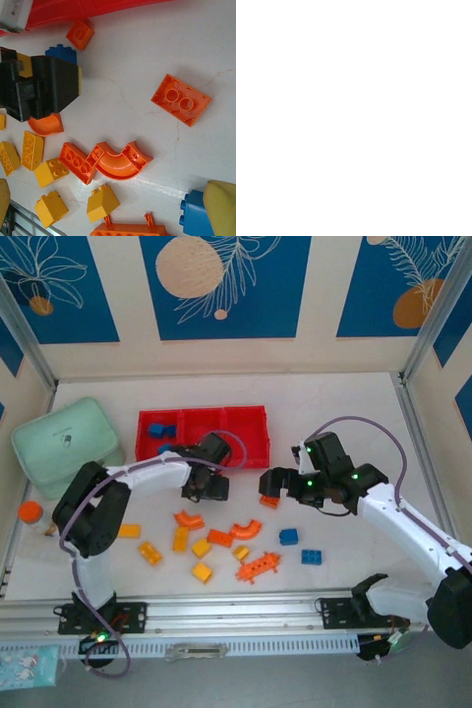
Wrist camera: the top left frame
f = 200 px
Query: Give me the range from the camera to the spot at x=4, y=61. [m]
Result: I'd estimate 0.180 meters.
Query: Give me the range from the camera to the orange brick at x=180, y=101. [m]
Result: I'd estimate 0.194 meters.
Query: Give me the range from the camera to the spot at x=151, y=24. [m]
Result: I'd estimate 0.226 meters.
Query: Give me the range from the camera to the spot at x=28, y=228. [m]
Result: I'd estimate 0.376 meters.
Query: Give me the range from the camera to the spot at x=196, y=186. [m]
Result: I'd estimate 0.211 meters.
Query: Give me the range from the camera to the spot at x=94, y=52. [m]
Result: I'd estimate 0.269 meters.
